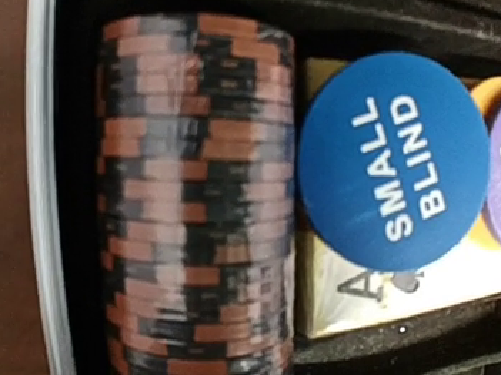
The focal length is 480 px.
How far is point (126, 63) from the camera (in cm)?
7.5
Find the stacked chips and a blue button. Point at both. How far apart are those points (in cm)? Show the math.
Stacked chips: pixel (200, 210), depth ≈ 7.6 cm
Blue button: pixel (393, 161), depth ≈ 9.6 cm
Gap across the image ≈ 3.8 cm
Depth gap = 9.6 − 7.6 = 2.0 cm
Straight-line distance = √(gap across the image² + depth gap²) = √(3.8² + 2.0²) = 4.3 cm
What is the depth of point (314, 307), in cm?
10.5
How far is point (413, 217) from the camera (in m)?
0.097
